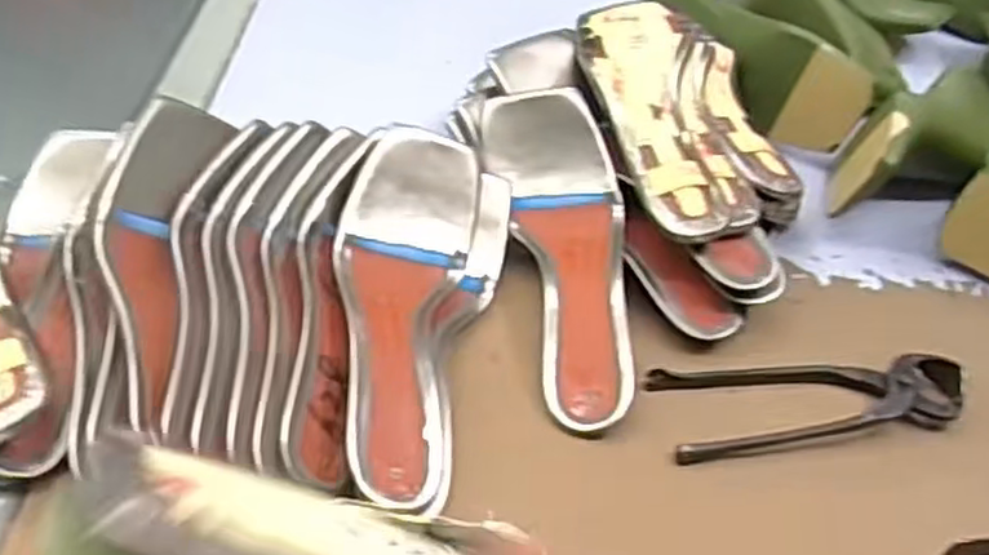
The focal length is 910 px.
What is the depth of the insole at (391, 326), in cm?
48.0
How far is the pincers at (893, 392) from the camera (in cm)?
49.7
